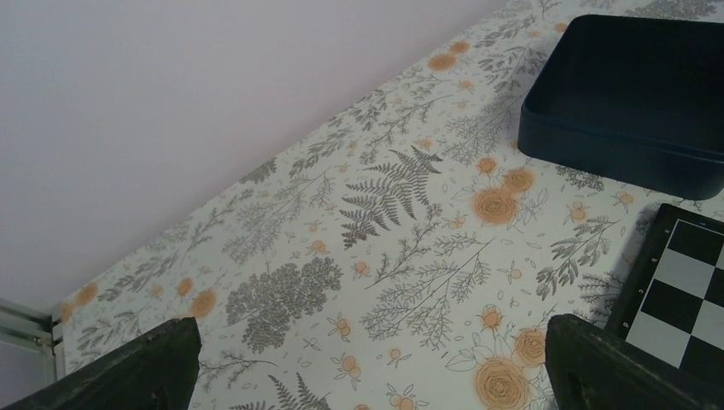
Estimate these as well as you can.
Prompt: Along the approach direction, how far must the gripper still advance to reach the matt printed table cover near (373,272) in metres? Roughly is fine. Use a full sentence.
Response: The forward distance from the fingertips along the gripper's axis to the matt printed table cover near (373,272) is 0.24 meters.

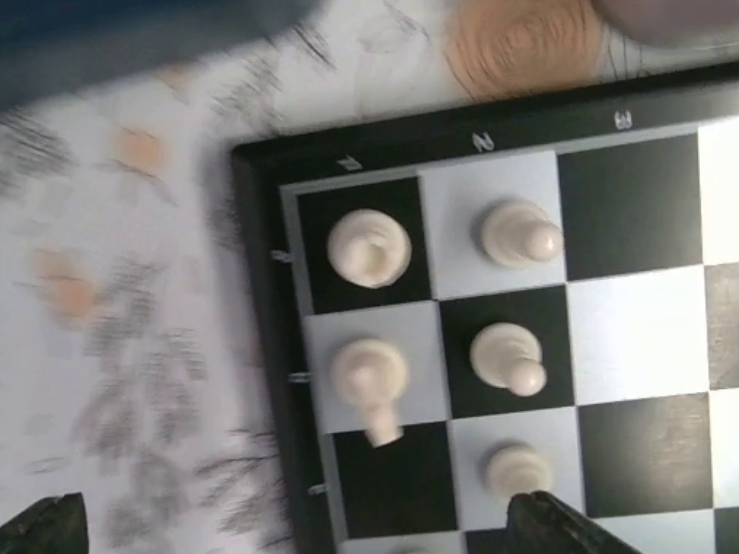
Prompt: Along the approach direction, how far must the gripper still advance to reach the cream-white pawn near (505,352) in metres? Roughly is fine. Use a full sentence.
Response: The forward distance from the fingertips along the gripper's axis to the cream-white pawn near (505,352) is 0.06 meters.

